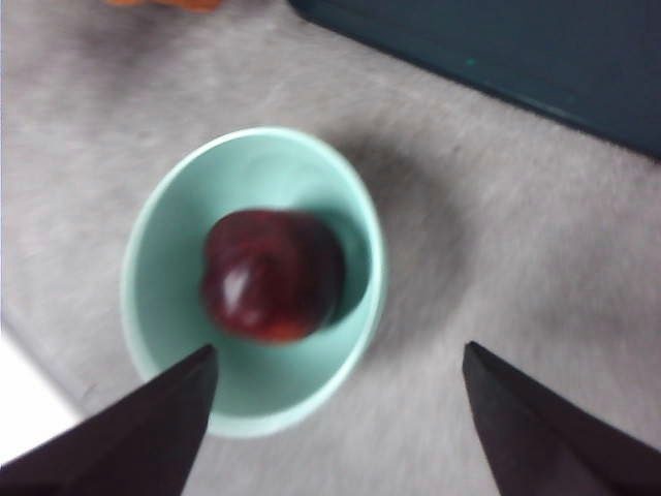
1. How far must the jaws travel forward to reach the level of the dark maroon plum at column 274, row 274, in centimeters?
6.2 cm
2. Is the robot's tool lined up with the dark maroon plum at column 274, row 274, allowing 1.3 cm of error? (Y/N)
N
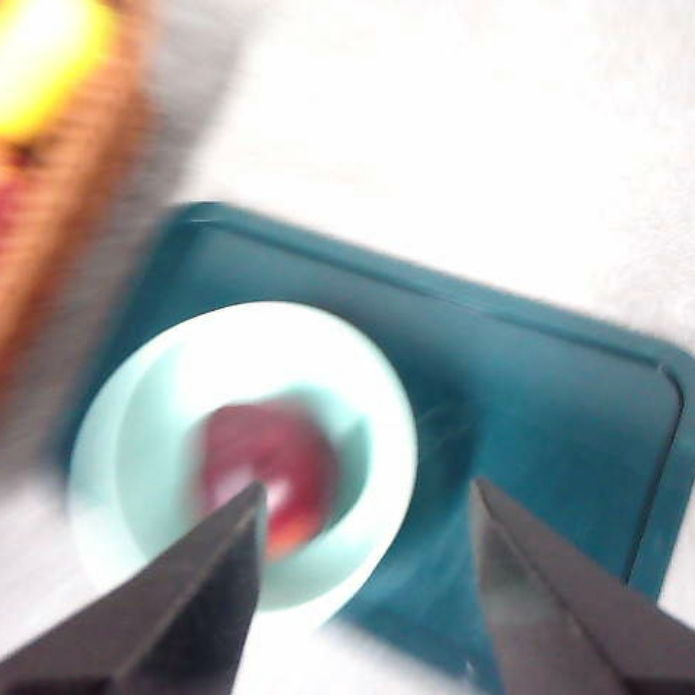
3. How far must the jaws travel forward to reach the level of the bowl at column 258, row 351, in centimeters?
15.2 cm
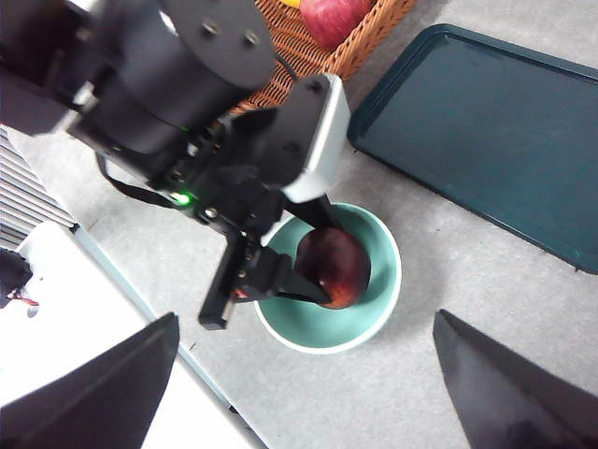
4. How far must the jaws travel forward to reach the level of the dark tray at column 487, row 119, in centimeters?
28.5 cm
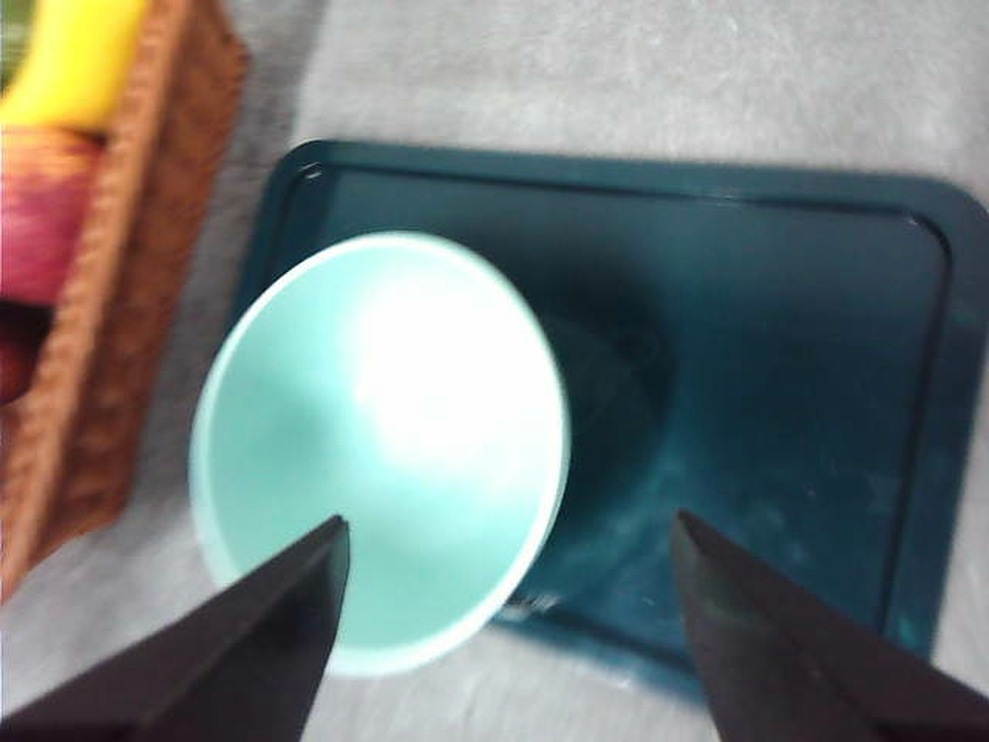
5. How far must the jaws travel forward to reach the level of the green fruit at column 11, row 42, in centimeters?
23.0 cm
